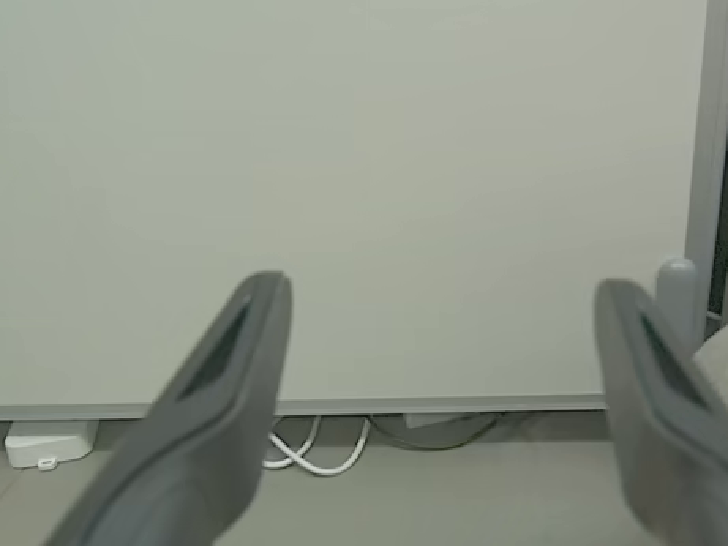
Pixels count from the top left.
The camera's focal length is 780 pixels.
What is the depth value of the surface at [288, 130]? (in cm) 74.6 cm
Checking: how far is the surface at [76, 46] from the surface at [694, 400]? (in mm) 752 mm
